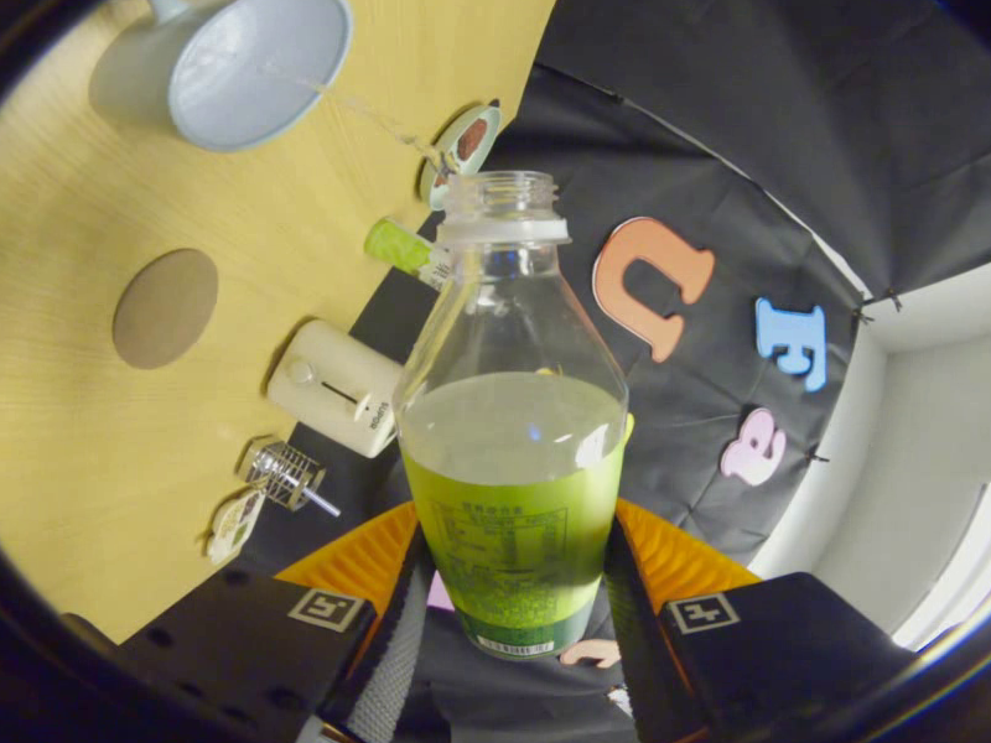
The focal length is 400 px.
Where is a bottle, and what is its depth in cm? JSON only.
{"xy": [510, 403], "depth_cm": 8.6}
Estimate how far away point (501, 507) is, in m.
0.084
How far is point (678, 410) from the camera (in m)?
0.890
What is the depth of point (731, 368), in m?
0.921
